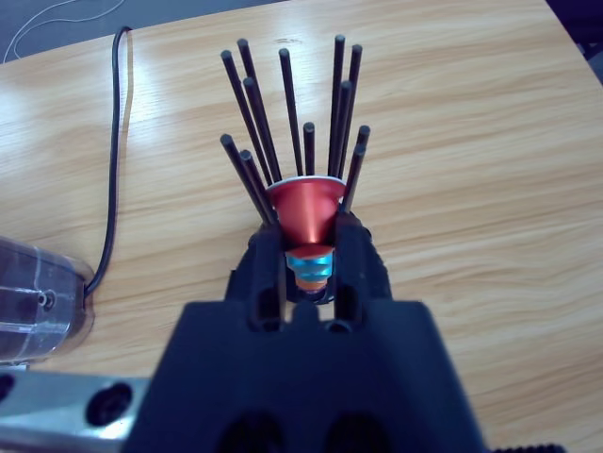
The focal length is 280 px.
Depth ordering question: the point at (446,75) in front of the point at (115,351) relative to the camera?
No.
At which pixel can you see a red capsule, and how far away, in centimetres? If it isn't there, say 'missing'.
(307,210), 12 cm
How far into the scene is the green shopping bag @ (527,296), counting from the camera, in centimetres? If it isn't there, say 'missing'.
missing
